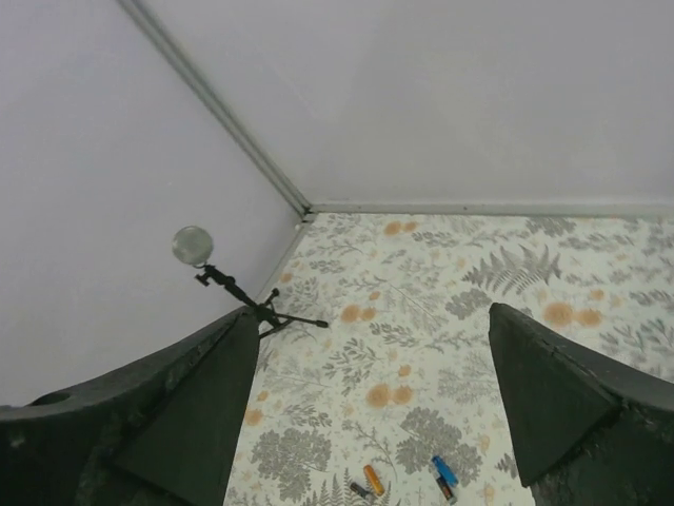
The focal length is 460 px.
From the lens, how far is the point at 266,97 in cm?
89.6

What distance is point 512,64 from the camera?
0.584 m

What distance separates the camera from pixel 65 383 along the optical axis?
2.712ft

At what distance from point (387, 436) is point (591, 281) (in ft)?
1.194

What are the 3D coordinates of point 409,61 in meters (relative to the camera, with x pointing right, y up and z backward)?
(0.107, 0.280, -0.662)

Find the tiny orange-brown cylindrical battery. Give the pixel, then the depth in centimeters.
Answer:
(374, 480), 60.2 centimeters

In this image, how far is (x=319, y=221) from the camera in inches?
42.38

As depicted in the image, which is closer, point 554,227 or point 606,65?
point 606,65

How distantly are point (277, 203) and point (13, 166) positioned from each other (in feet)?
1.717

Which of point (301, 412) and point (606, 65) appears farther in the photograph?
point (301, 412)

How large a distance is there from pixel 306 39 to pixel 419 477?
66.2cm

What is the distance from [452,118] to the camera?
708 millimetres

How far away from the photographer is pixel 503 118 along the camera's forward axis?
0.657 metres

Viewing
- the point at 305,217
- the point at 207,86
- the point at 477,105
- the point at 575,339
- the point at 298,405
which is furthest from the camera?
the point at 305,217

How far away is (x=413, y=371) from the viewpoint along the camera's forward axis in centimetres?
68.2

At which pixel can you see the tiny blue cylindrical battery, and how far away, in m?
(445,470), 0.555 m

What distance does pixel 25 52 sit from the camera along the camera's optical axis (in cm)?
75.1

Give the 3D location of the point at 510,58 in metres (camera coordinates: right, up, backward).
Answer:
(0.227, 0.254, -0.579)

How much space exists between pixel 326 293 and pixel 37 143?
21.37 inches
